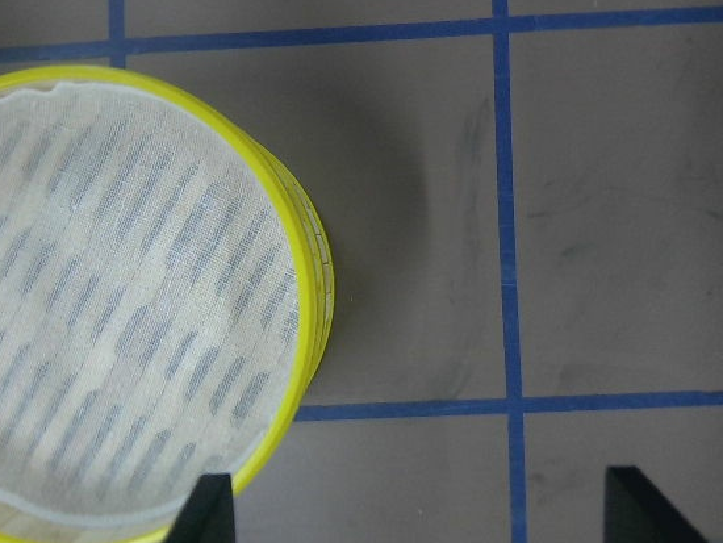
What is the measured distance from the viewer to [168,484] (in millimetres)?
304

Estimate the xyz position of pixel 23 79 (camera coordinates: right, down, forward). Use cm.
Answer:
(-15.3, -8.7, 27.4)

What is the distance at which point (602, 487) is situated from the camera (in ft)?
1.269

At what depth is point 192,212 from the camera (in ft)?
0.979

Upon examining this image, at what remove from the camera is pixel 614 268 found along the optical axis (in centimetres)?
37.8

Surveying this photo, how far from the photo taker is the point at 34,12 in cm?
38.4

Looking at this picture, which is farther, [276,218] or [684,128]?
[684,128]

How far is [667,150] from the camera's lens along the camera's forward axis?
0.371 meters

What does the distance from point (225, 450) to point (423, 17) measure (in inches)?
10.88

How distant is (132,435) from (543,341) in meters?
0.244

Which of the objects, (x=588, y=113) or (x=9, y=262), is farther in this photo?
(x=588, y=113)

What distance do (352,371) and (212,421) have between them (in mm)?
110

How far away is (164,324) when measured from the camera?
30.3cm

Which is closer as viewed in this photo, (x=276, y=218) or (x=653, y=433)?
(x=276, y=218)

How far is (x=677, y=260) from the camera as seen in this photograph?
0.375 m

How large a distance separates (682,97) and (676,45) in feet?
0.107

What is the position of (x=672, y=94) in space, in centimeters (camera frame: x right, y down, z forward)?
(19.3, -11.0, 36.9)

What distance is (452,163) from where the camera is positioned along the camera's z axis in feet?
1.240

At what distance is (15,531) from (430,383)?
23.3 centimetres

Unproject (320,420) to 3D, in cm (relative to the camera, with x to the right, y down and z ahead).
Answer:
(-2.7, 9.5, 39.3)

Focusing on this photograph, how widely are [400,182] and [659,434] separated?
0.229 m
